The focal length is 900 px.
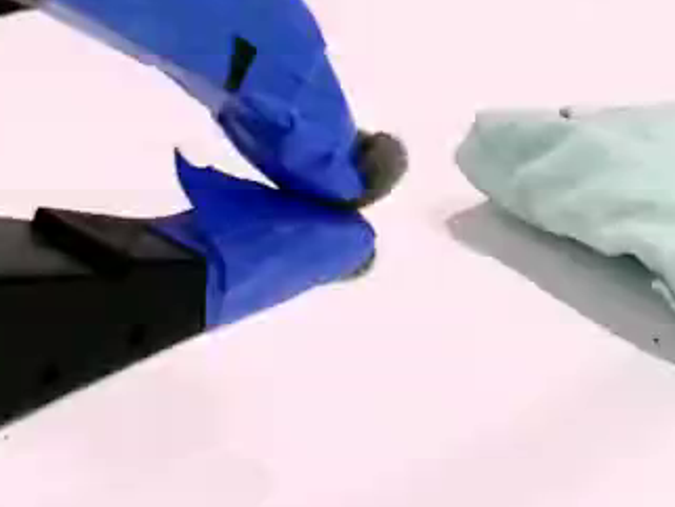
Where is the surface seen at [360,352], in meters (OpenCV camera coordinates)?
(0.005, 0.023, 0.193)

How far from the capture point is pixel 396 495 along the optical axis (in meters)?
0.147

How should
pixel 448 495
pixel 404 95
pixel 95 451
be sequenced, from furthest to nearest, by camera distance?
pixel 404 95 → pixel 95 451 → pixel 448 495

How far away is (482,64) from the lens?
16.65 inches

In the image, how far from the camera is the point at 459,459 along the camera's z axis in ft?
0.495

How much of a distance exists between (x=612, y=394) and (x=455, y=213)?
107 mm

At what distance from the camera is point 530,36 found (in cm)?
45.7

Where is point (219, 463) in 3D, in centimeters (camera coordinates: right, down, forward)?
(-2.1, 4.2, 16.9)

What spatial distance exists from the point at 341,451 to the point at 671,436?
0.057 m

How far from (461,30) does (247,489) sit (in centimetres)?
41.3

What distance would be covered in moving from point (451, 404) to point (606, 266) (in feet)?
0.198

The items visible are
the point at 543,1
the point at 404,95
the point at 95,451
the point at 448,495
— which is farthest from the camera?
the point at 543,1

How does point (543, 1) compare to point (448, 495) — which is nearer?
point (448, 495)

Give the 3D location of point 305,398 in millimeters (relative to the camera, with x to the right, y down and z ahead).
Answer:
(-6, 32, 182)

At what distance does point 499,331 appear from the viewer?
187mm

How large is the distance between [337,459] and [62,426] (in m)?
0.067

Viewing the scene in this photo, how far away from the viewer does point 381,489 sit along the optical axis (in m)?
0.149

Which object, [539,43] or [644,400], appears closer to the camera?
[644,400]

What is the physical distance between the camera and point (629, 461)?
0.138 meters

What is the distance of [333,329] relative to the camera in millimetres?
207

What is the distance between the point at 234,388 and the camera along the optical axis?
0.636 ft

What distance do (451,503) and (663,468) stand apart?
33 mm

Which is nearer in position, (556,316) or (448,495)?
(448,495)
